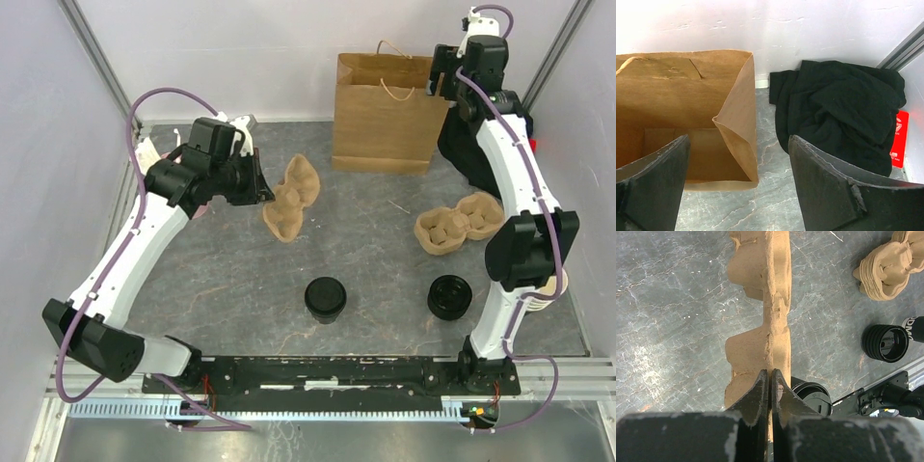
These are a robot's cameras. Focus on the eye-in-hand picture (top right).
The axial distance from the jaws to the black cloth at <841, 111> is 16.5 cm.
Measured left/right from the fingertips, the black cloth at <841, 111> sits 18.5 cm to the right.
